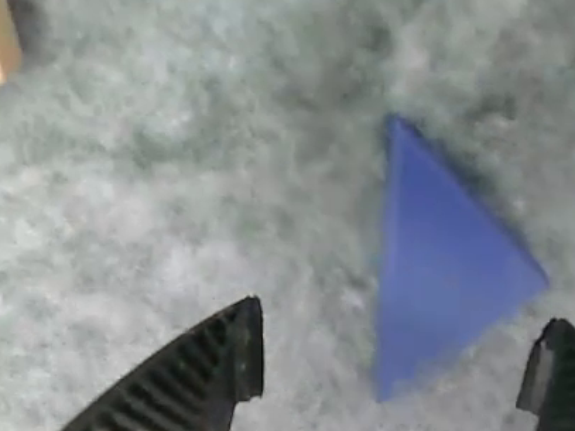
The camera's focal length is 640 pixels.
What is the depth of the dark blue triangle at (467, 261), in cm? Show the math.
Actual size ~ 3.4 cm
Endpoints: (380, 257), (539, 266)
Apparent size = sqrt((539 - 380)**2 + (266 - 257)**2) = 159 px
Distance = focal length * actual size / apparent size = 640 * 3.4 / 159 = 13.7 cm
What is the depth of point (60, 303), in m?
0.15
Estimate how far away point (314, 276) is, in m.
0.15
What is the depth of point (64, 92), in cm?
12.7
